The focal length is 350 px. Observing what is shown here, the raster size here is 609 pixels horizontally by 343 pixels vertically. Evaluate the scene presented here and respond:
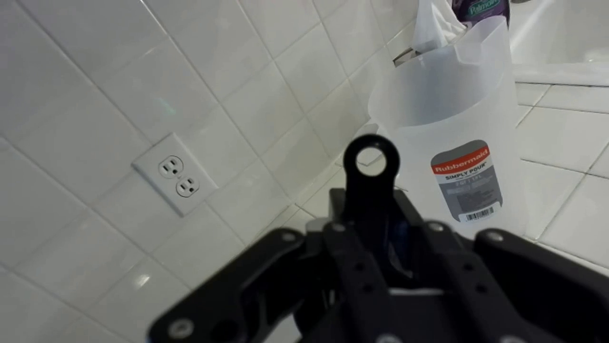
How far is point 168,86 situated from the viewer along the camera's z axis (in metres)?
0.473

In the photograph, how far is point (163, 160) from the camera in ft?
1.619

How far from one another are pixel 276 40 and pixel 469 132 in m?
0.359

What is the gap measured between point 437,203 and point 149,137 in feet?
1.235

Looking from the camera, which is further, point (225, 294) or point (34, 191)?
point (34, 191)

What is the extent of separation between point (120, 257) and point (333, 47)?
1.561 ft

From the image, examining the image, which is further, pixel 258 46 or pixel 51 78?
pixel 258 46

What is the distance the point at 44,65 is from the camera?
39.1cm

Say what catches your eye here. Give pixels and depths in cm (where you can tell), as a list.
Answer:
- black cup-like scoop (371, 156)
- wall outlet (175, 174): 50.9 cm

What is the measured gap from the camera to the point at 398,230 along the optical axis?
0.149 metres

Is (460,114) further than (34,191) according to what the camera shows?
No

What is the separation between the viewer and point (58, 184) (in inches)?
16.92

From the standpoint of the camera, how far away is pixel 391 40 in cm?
68.8

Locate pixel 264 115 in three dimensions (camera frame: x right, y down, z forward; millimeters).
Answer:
(-68, -93, 568)

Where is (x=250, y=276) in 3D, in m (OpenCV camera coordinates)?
(-0.016, 0.030, 0.099)

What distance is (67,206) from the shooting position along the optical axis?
44.2 cm

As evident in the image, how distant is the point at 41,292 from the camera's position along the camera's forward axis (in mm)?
452

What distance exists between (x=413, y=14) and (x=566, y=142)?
0.390 metres
